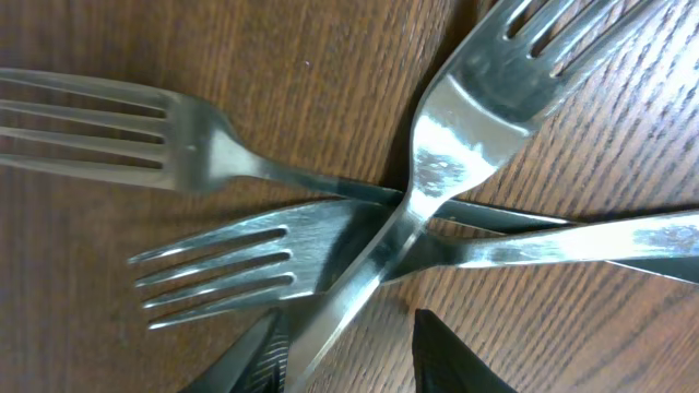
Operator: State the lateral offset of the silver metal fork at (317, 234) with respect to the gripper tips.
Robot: Approximately 0.3 in to the left.
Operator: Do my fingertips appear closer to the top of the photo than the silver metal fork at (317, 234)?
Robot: No.
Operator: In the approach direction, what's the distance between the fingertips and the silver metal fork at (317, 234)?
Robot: 0.4 in ahead.
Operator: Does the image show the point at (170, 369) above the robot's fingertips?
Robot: No.
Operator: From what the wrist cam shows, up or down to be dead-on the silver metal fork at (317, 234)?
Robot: Up.
